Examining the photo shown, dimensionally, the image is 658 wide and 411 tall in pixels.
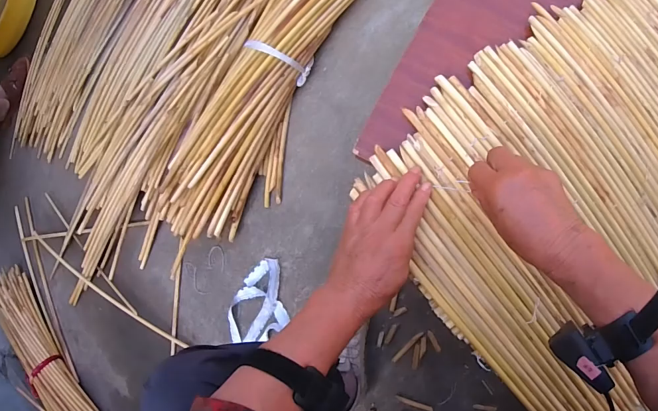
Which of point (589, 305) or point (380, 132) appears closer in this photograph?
point (589, 305)

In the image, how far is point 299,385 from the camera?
1.002ft

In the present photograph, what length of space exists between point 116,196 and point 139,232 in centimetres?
9.1

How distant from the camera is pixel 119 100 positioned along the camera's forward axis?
0.747 metres

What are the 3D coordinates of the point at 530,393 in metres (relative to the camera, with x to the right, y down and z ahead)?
(0.225, 0.223, 0.397)

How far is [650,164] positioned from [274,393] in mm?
454

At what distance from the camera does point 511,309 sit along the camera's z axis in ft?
1.319

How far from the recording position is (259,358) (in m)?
0.319

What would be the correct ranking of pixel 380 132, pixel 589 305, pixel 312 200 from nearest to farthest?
pixel 589 305 < pixel 380 132 < pixel 312 200

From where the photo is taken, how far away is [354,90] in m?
0.668

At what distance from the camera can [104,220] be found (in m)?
0.779

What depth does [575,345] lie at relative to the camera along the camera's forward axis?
11.07 inches

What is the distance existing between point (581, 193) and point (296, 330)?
330mm

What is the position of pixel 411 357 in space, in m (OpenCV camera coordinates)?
(0.132, 0.256, 0.645)

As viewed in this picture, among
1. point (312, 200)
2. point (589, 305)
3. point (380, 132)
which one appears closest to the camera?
point (589, 305)

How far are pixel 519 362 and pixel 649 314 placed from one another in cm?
19.5

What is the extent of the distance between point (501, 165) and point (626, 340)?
0.603 ft

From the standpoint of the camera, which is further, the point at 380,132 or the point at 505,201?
the point at 380,132

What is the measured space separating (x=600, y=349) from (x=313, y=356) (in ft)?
0.793

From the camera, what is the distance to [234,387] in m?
0.289

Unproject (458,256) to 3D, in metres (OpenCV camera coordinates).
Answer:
(0.138, 0.055, 0.419)

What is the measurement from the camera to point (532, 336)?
0.396 metres
